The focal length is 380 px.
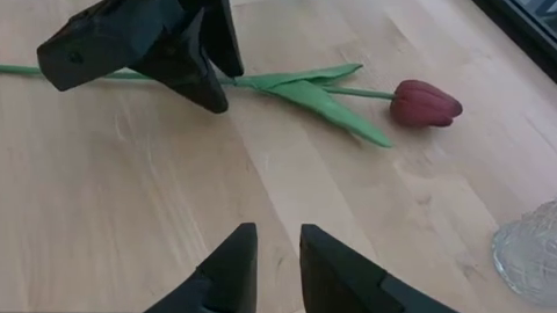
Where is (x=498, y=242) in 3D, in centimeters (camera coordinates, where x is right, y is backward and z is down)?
(14.0, -24.9, 5.6)

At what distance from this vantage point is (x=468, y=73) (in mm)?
347

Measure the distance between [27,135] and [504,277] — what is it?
308 millimetres

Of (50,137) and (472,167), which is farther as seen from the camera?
(472,167)

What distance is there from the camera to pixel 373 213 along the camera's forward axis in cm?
24.5

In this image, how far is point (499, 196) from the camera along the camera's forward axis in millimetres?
277

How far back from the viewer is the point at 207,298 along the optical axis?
2.39 inches

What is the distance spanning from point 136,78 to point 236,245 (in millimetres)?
213

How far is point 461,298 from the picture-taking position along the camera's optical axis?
0.227 meters

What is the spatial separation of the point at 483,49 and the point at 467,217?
0.629 feet

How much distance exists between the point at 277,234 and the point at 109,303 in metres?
0.099

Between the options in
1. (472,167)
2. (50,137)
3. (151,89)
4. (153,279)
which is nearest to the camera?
(153,279)

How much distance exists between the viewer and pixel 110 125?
0.778ft

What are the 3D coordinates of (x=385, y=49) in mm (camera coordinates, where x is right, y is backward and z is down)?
(93, -341, -94)

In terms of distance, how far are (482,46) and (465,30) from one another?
0.076 ft

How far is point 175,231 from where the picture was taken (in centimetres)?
20.9

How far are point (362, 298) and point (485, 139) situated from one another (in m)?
0.284

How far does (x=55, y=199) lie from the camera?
0.202 m

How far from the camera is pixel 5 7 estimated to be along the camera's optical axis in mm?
273

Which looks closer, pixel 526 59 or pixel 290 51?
pixel 290 51

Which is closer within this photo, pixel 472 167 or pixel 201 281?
pixel 201 281

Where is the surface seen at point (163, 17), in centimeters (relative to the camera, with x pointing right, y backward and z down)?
(-5.5, -17.7, -6.6)

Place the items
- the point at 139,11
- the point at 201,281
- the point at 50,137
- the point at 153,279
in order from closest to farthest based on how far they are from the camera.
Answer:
the point at 201,281 < the point at 139,11 < the point at 153,279 < the point at 50,137
